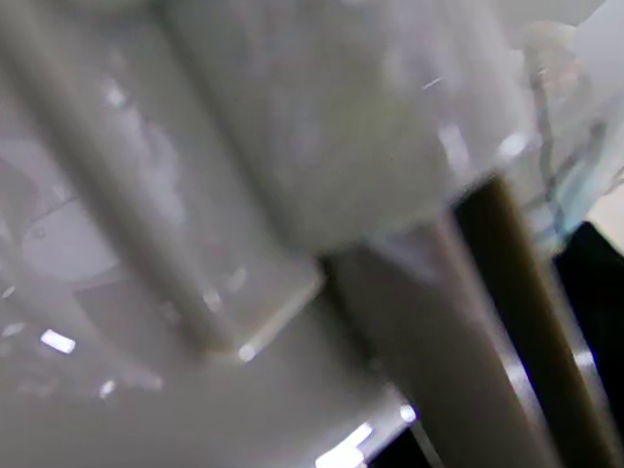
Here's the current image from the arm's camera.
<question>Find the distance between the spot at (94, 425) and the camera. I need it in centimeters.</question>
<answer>around 5.8 centimeters</answer>
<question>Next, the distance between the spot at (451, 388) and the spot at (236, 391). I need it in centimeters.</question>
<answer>around 2.0 centimeters</answer>
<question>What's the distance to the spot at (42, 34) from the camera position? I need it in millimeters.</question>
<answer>around 46 millimeters</answer>
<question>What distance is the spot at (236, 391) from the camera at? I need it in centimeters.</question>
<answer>around 6.2 centimeters</answer>
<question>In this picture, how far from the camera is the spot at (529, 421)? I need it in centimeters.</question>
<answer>around 6.0 centimeters</answer>
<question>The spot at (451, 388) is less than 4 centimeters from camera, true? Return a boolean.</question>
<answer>false</answer>
